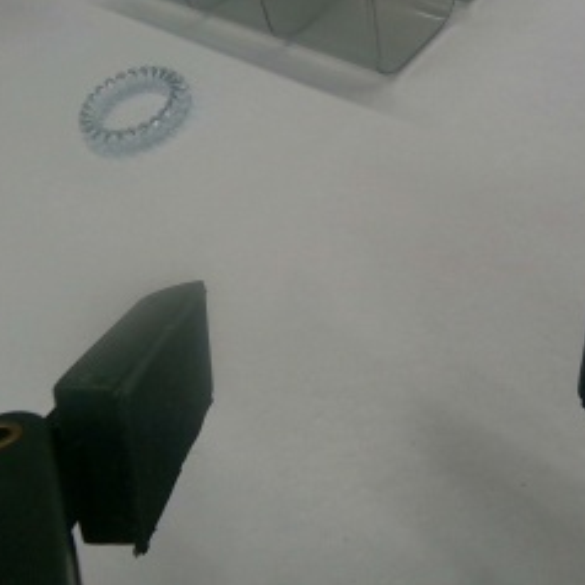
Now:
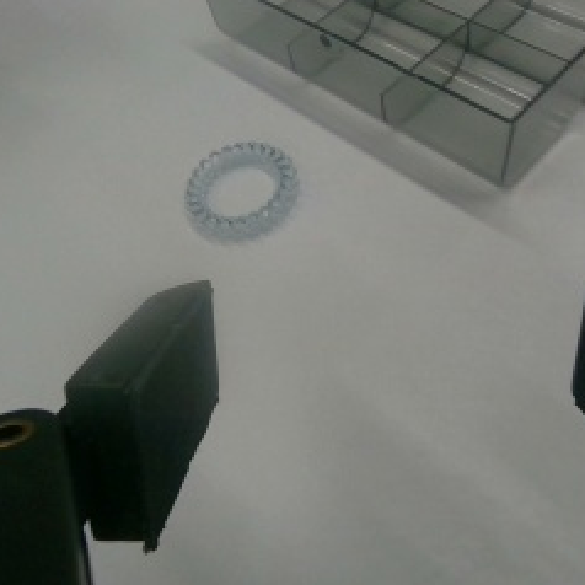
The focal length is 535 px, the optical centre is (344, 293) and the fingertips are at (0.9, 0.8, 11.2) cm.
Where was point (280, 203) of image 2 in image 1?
[171, 113]
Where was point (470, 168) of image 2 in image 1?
[355, 61]
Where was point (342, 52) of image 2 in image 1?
out of view
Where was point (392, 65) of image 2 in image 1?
out of view
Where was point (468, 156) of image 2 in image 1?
[353, 51]
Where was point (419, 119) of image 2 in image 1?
[312, 29]
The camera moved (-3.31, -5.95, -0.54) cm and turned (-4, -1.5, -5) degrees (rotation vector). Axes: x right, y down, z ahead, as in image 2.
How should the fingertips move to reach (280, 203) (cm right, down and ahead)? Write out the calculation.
Same point in image 1: (171, 113)
Lens distortion: small
Without the rotation = (171, 113) rotated by (4, 1.5, 5) degrees = (200, 58)
Shift in y = 58 − 203 = -145 px
Pixels from centre = 58 − 293 = -235 px
Depth = (focal length × move down − pixels from centre × move ahead) ÷ shift = (535 × (-5.95) − (-235) × (-0.54)) ÷ (-145) = (-3183.25 − 126.9) ÷ (-145) = -3310.15 ÷ (-145) = 22.8 cm
Right of the camera = (x − centre x) × depth ÷ focal length = (280 − 344) × 22.8 ÷ 535 = -2.7 cm
Down from the camera = (y − centre y) × depth ÷ focal length = (203 − 293) × 22.8 ÷ 535 = -3.8 cm
From the fingertips = (right, down, depth) − fingertips = (-2.7, -3.8, 22.8) − (0.9, 0.8, 11.2) = (-3.6, -4.6, 11.6) cm
Would closing now pinch that exact spot? no
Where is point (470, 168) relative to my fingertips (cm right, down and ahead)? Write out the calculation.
Same point in image 1: (355, 61)
Lens distortion: small
Without the rotation = (355, 61) rotated by (4, 1.5, 5) degrees = (392, 17)
Shift in y = 17 − 168 = -151 px
Pixels from centre = 17 − 293 = -276 px
Depth = (focal length × move down − pixels from centre × move ahead) ÷ shift = (535 × (-5.95) − (-276) × (-0.54)) ÷ (-151) = (-3183.25 − 149.04) ÷ (-151) = -3332.29 ÷ (-151) = 22.1 cm
Right of the camera = (x − centre x) × depth ÷ focal length = (470 − 344) × 22.1 ÷ 535 = 5.2 cm
Down from the camera = (y − centre y) × depth ÷ focal length = (168 − 293) × 22.1 ÷ 535 = -5.2 cm
From the fingertips = (right, down, depth) − fingertips = (5.2, -5.2, 22.1) − (0.9, 0.8, 11.2) = (4.3, -6.0, 10.9) cm
Would closing now pinch that exact spot? no
